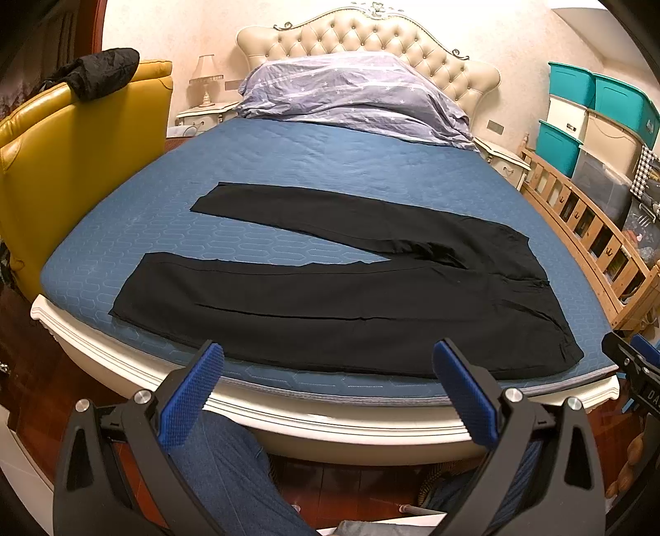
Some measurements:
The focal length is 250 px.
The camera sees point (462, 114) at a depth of 55 in.
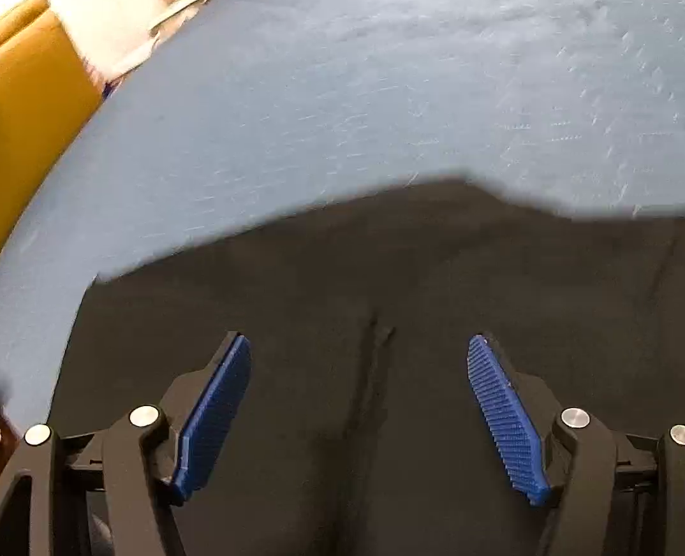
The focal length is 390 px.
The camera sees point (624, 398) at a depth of 5 in.
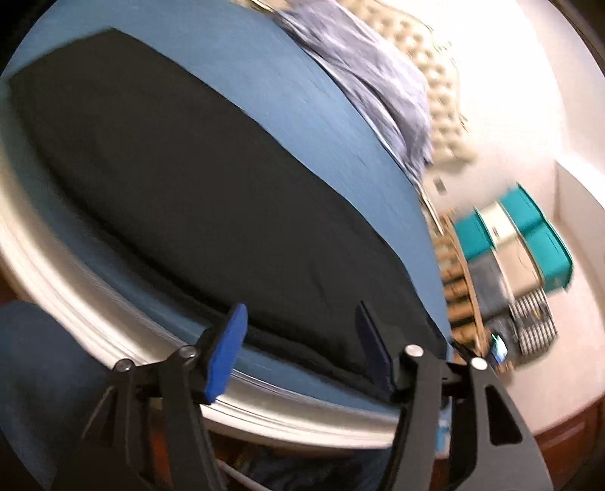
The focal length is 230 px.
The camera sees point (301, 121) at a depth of 17 in.
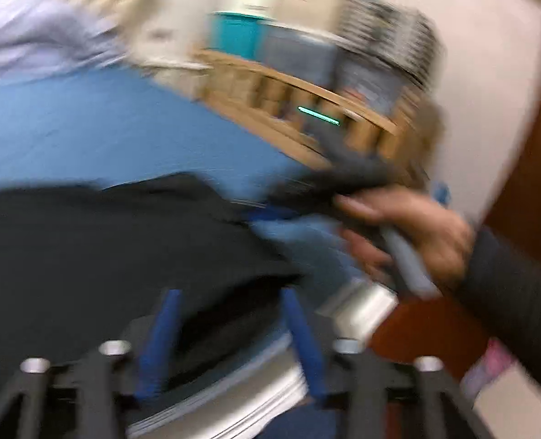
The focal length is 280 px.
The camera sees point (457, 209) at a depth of 69 in.
